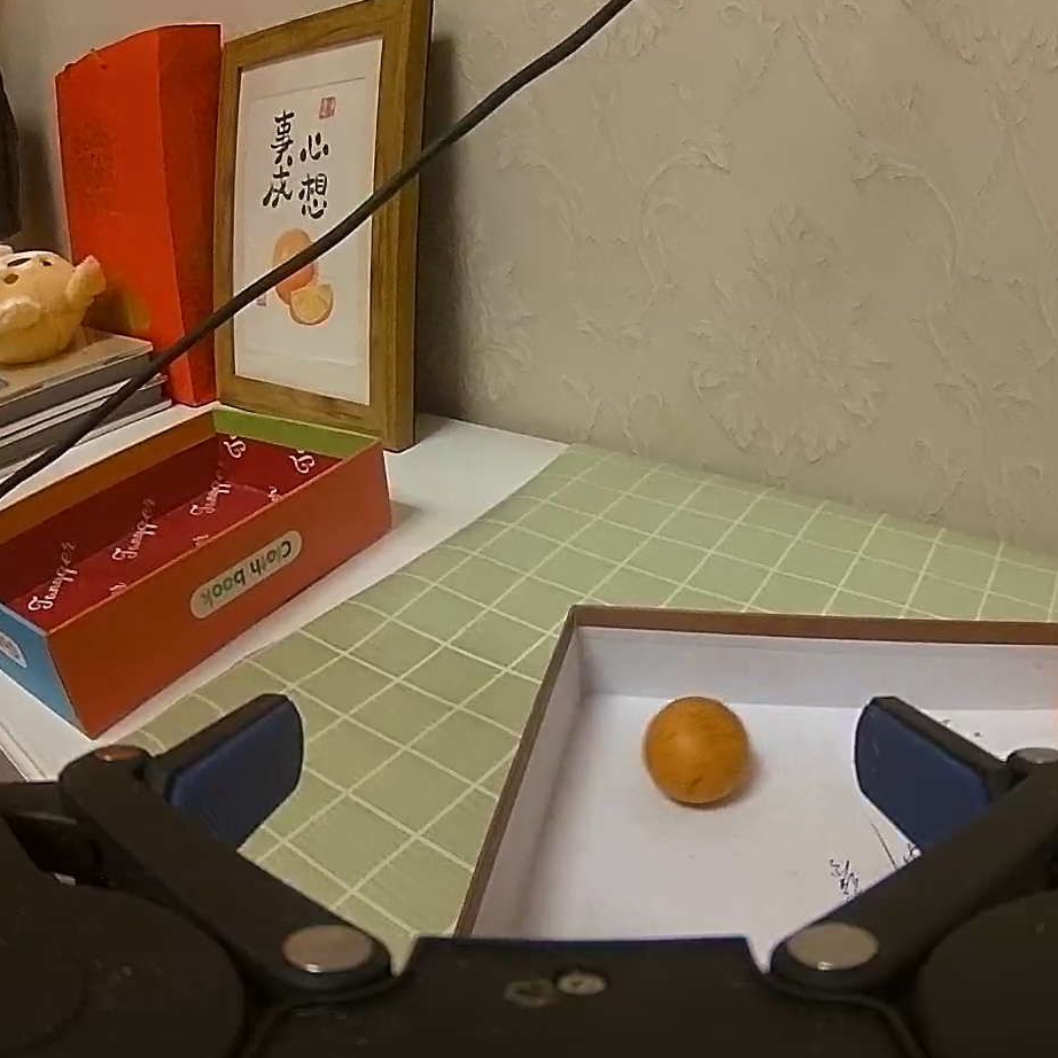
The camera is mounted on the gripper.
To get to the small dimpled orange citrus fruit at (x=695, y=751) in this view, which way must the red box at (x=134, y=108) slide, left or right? right
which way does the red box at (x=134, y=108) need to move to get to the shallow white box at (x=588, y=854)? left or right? right
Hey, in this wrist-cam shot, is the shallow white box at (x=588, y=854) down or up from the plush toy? down
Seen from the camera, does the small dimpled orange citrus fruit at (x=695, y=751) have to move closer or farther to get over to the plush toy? farther
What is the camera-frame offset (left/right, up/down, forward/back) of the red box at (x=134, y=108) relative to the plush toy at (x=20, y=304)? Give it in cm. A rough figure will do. right by 11 cm, then up by 18 cm, then forward by 0 cm
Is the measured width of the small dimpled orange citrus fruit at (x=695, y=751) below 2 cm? nope
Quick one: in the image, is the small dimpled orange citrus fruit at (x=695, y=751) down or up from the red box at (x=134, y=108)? down
